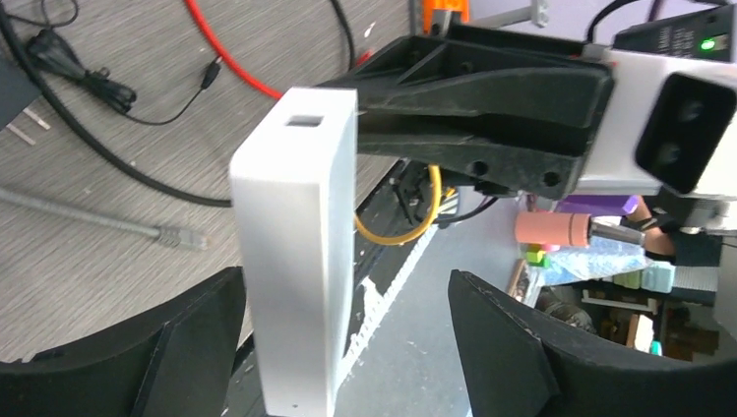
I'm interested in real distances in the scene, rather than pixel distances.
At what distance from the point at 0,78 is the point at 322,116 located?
196mm

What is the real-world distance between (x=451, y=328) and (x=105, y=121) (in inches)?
22.12

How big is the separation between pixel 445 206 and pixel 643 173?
1.453ft

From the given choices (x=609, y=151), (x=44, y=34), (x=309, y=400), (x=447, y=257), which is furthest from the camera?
(x=447, y=257)

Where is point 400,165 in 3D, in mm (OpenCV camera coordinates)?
(41, -54, 544)

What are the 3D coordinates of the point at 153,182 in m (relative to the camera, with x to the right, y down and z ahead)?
(-0.152, -0.018, 0.293)

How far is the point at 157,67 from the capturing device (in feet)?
0.97

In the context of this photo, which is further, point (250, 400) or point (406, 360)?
point (406, 360)

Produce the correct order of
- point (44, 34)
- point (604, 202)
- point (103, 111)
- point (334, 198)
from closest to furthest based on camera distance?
point (334, 198) < point (44, 34) < point (103, 111) < point (604, 202)

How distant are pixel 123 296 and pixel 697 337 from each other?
5.12m

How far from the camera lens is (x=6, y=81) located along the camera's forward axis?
0.21m

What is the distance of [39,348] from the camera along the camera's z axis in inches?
9.58

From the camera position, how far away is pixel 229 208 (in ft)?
1.14

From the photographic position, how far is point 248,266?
4.15 inches

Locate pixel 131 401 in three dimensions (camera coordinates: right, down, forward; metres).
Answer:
(-0.041, 0.033, 0.070)

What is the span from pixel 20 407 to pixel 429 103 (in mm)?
167

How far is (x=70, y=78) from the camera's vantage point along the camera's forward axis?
0.806ft

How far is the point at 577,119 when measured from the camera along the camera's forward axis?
7.24 inches

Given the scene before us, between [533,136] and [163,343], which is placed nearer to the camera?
[163,343]

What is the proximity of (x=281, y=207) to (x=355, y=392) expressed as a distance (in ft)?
1.46

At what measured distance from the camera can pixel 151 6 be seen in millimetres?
292

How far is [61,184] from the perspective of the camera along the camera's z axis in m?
0.25

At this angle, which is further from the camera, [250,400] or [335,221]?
[250,400]
